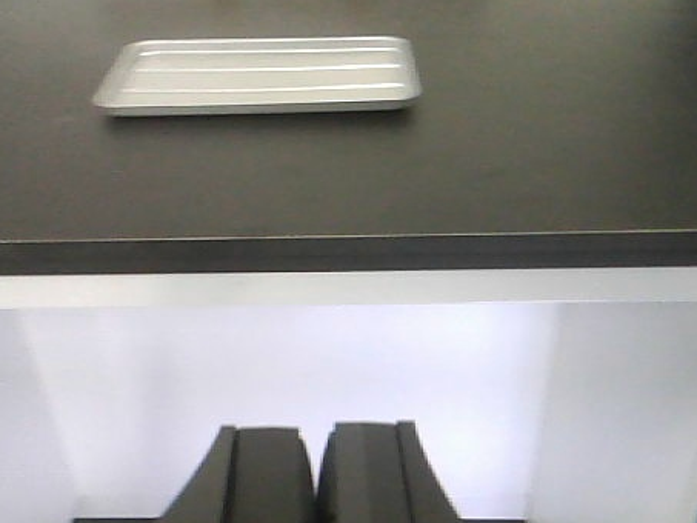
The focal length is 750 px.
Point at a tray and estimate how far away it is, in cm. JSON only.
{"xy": [276, 74], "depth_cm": 60.5}
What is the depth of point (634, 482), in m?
0.69
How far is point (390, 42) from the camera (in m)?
0.65
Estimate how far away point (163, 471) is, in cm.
108.2
